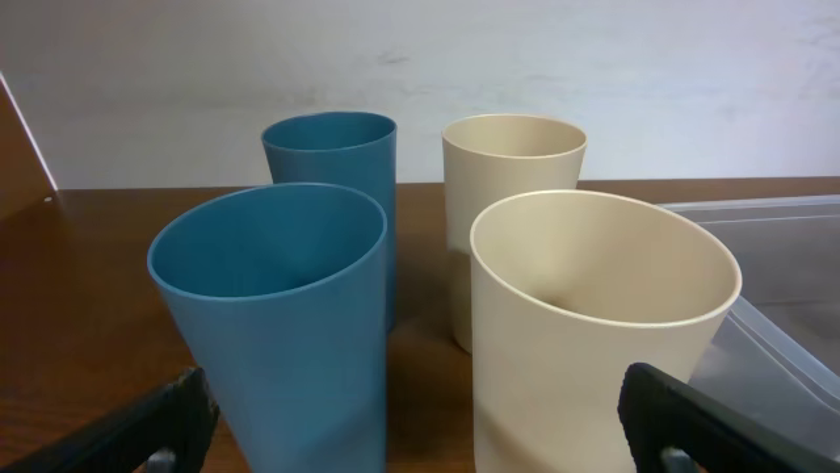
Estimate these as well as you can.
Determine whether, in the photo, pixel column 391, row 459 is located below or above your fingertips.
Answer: Below
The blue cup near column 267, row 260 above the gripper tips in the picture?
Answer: Yep
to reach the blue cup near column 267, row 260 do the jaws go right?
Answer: Nope
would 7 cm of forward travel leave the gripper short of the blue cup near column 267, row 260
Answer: Yep
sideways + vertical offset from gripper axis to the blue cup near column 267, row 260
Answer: 7.5 cm left, then 3.0 cm down
